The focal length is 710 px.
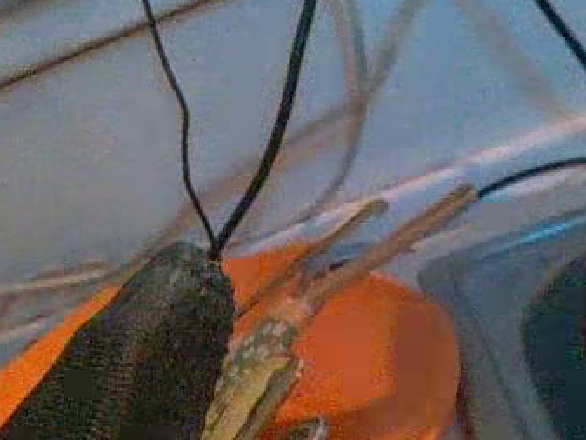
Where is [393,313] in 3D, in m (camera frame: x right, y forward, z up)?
(0.052, 0.359, -0.048)

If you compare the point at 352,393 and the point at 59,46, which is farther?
the point at 59,46

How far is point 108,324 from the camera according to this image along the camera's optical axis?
0.080m

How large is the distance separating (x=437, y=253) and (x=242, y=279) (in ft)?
0.444

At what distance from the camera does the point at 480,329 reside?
344 mm

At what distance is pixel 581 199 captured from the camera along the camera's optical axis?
0.433m

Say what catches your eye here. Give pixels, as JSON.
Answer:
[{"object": "round orange plastic plate", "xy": [362, 373]}]

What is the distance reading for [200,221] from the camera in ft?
1.571

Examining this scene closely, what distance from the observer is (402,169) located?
1.561ft

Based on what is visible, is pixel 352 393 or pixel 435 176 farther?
pixel 435 176

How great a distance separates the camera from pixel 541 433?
257mm

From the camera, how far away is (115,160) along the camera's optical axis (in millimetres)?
474

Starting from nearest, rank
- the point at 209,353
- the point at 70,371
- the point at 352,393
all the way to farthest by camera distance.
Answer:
the point at 70,371 → the point at 209,353 → the point at 352,393

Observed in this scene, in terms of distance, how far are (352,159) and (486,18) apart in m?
0.123

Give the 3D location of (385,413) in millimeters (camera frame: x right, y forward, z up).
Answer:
(39, 296, -82)

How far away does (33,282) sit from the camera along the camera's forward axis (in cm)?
50.8

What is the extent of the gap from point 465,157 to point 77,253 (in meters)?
0.274

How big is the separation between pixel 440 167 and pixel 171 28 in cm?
19.6
